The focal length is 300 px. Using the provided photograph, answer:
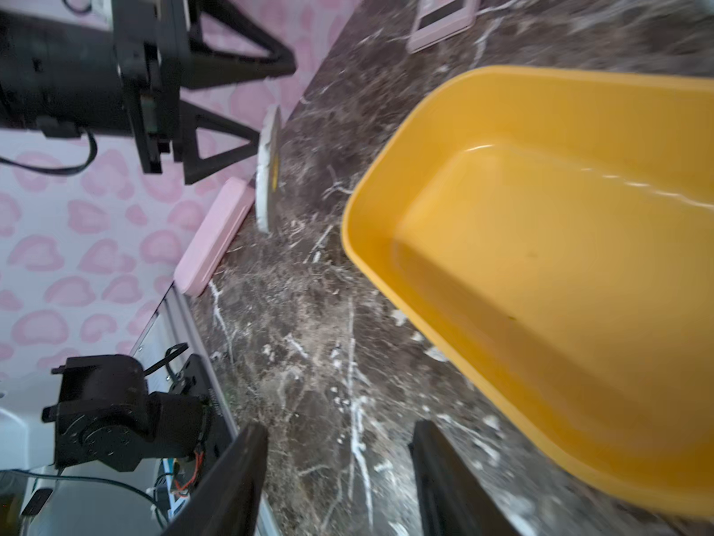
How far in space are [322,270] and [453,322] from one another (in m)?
0.159

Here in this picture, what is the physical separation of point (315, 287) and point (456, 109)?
208 millimetres

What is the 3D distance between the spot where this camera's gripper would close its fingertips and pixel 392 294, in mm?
112

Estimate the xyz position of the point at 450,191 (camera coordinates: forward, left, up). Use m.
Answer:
(0.283, -0.085, 0.065)

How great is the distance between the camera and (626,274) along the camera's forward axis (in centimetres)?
19.1

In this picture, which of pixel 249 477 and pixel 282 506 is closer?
pixel 249 477

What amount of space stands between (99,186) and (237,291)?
0.288m

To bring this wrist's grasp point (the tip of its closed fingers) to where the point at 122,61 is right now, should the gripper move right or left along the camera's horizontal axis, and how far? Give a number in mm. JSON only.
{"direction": "left", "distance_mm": 108}

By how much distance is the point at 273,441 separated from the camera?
289mm

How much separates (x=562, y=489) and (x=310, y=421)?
7.38 inches

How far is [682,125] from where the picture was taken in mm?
161

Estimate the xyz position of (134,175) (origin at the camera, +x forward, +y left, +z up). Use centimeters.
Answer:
(47.6, 37.4, 14.4)

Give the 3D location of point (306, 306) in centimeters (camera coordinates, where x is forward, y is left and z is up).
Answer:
(33.3, 5.8, -4.0)

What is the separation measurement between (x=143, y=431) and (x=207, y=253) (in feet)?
0.853

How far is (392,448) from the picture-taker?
22.7 cm

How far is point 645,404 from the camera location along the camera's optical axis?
166 mm

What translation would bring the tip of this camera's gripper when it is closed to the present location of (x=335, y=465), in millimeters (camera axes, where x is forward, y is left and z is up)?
(151, 11, -101)

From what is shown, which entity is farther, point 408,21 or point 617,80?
point 408,21

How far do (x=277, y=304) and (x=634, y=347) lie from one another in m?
0.312

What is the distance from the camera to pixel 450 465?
7.5cm

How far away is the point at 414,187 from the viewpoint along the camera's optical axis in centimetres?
28.2

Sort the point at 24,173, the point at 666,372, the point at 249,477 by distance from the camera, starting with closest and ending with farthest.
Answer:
the point at 249,477, the point at 666,372, the point at 24,173

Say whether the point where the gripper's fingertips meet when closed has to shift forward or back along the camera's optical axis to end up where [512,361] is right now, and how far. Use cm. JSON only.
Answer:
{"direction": "forward", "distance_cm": 11.1}

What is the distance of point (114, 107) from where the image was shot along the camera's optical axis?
0.160 m

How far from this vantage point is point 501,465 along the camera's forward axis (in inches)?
7.43

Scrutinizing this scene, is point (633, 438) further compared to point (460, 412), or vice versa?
point (460, 412)

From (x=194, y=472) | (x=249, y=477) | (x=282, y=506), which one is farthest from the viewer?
(x=194, y=472)
